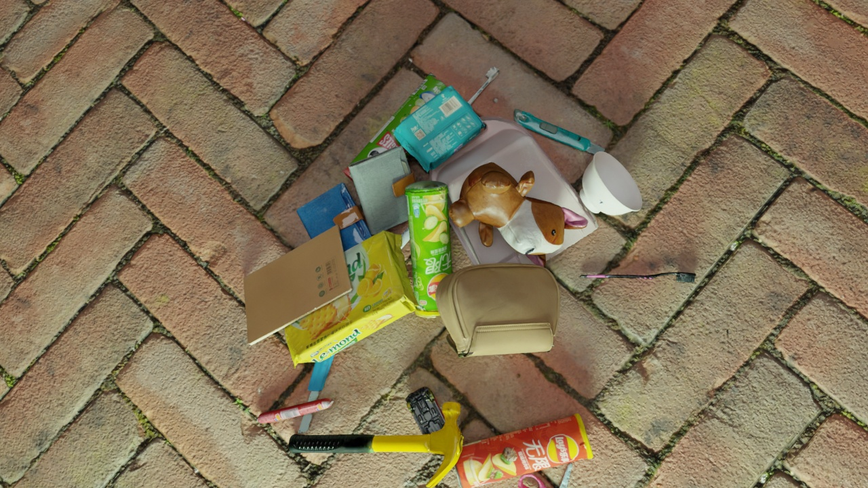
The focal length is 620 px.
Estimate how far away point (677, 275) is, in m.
1.041
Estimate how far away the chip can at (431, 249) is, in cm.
102.9
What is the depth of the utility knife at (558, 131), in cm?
110.4
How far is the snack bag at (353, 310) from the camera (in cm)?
104.2
